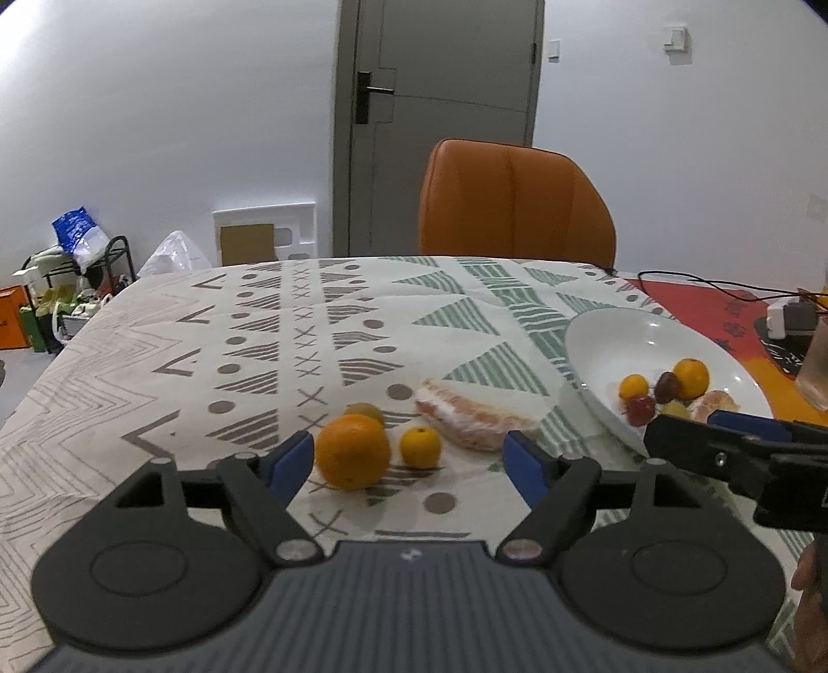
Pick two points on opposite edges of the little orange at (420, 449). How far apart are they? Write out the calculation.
Real span ≈ 2.6 cm
Edges: (420, 426), (420, 470)
Span in the image = 470 - 426 = 44 px
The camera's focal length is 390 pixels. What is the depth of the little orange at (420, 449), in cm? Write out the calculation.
Distance from the camera = focal length * real span / span in the image = 390 * 2.6 / 44 = 23.0 cm
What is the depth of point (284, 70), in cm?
119.1
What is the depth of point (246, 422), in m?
0.229
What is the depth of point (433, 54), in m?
1.261
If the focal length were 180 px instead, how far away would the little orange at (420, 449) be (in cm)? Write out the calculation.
Distance from the camera = focal length * real span / span in the image = 180 * 2.6 / 44 = 10.6 cm
